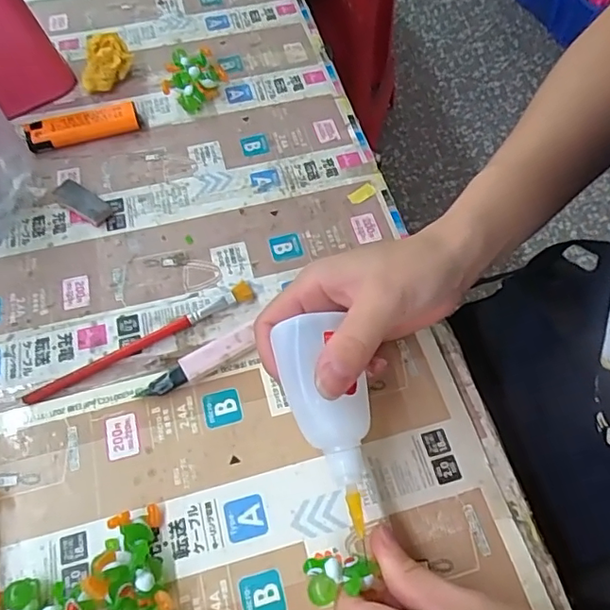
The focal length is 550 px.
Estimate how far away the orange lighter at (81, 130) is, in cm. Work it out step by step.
Edge pixels: (26, 140), (138, 114)
True span across the line of sight ≈ 8.4 cm
Span in the image = √((138 - 26)² + (140 - 114)²) = 115 px
Distance from the camera = focal length · true span / span in the image = 550 · 8.4 / 115 = 40.2 cm
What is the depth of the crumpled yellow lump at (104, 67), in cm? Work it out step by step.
Edge pixels: (106, 32), (106, 93)
True span across the line of sight ≈ 4.7 cm
Span in the image = 93 - 32 = 61 px
Distance from the camera = focal length · true span / span in the image = 550 · 4.7 / 61 = 42.4 cm
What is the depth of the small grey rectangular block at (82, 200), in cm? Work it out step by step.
Edge pixels: (57, 186), (109, 219)
True span across the line of sight ≈ 4.1 cm
Span in the image = √((109 - 57)² + (219 - 186)²) = 62 px
Distance from the camera = focal length · true span / span in the image = 550 · 4.1 / 62 = 36.4 cm
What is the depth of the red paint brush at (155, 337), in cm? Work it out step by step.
Edge pixels: (21, 399), (252, 287)
True span across the line of sight ≈ 15.1 cm
Span in the image = √((252 - 21)² + (399 - 287)²) = 257 px
Distance from the camera = focal length · true span / span in the image = 550 · 15.1 / 257 = 32.3 cm
